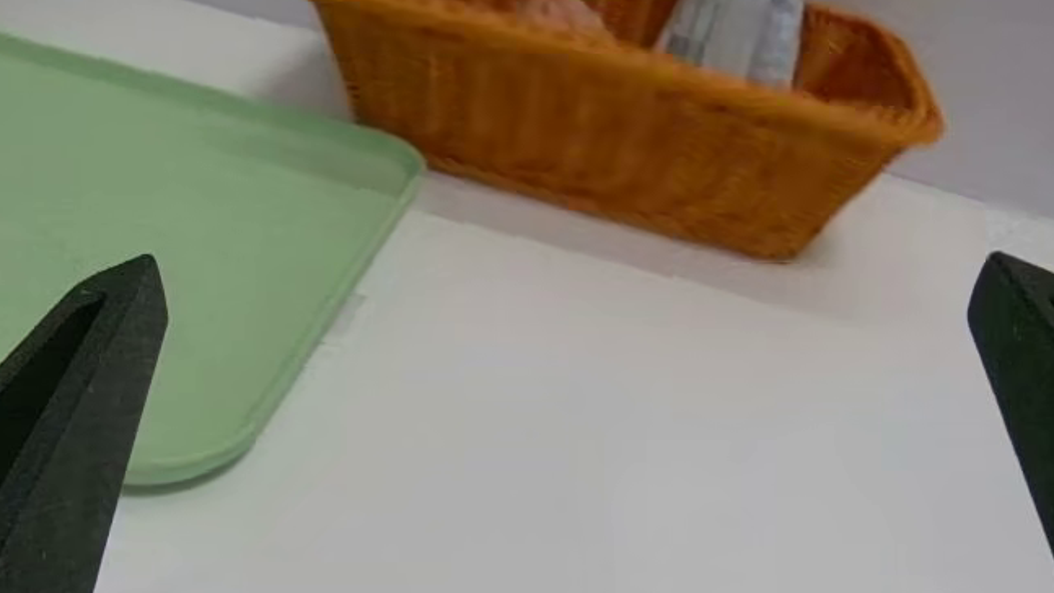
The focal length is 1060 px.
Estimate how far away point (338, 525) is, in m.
0.301
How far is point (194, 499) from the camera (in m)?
0.300
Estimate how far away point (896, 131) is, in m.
0.424
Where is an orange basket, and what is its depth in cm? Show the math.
Location: (584, 121)
Opposite edges: (315, 5), (890, 160)
Apparent size = √((890 − 315)² + (160 − 5)²) = 596 px
True size ≈ 25.4 cm
Distance from the camera = focal length × true size ÷ apparent size = 1060 × 25.4 ÷ 596 = 45.2 cm
